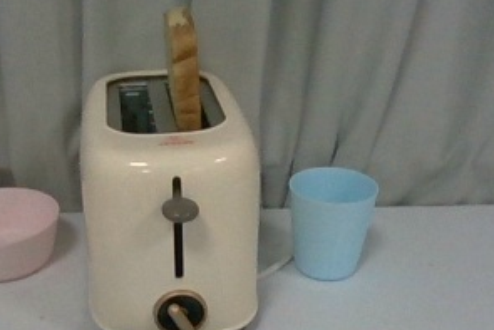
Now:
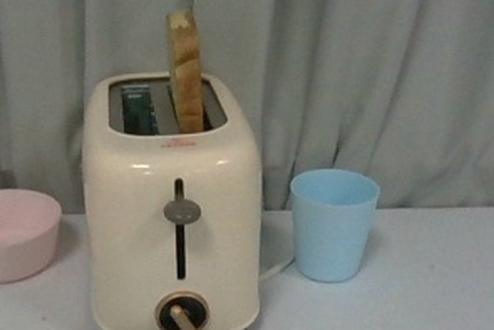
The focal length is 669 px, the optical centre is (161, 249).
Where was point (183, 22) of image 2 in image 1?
[180, 20]
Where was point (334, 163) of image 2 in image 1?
[332, 161]
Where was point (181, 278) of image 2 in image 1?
[179, 277]
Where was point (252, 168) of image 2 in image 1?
[250, 166]
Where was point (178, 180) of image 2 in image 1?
[176, 178]
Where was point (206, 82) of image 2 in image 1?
[204, 80]
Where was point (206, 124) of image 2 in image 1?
[204, 122]
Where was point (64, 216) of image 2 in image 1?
[62, 215]
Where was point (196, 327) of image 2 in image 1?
[194, 325]
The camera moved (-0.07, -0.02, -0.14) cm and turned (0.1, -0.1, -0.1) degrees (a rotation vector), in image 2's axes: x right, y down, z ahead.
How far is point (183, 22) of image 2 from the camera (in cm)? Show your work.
Same point in image 1: (180, 20)
Lens distortion: small
Without the rotation = (180, 20) rotated by (-0.1, 0.1, 0.1) degrees = (182, 21)
Shift in x = 182 - 183 = -1 px, too small to triangulate
Depth ~ 49.9 cm
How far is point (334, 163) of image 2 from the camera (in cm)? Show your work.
Same point in image 1: (332, 161)
Lens distortion: small
Without the rotation = (332, 161) rotated by (-0.1, 0.1, 0.1) degrees = (333, 162)
Shift in x = 333 - 334 = -1 px, too small to triangulate
Depth ~ 69.1 cm
